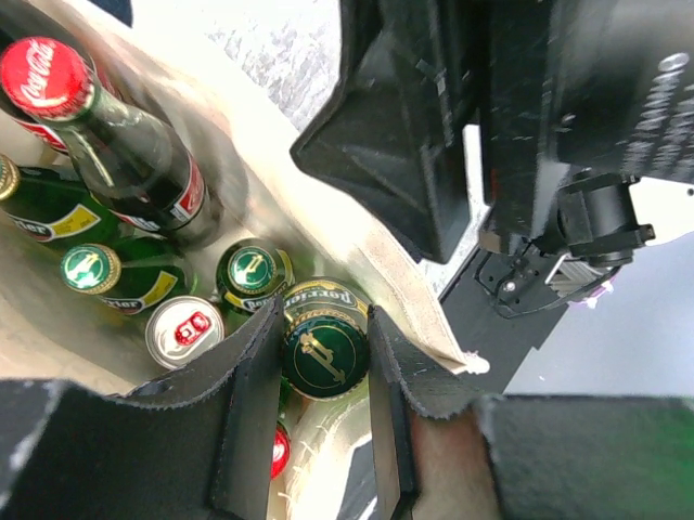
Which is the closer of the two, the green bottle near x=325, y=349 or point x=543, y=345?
Should be the green bottle near x=325, y=349.
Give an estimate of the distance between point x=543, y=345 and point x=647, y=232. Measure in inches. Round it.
About 7 inches apart.
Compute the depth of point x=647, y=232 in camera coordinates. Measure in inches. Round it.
Depth: 13 inches.
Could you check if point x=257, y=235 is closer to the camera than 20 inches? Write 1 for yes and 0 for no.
1
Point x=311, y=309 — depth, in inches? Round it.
Close to 5 inches.
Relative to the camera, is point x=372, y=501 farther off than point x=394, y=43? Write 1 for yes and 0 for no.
0
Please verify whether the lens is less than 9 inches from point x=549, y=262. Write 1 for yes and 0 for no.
0
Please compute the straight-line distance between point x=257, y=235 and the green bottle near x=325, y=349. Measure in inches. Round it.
~13 inches
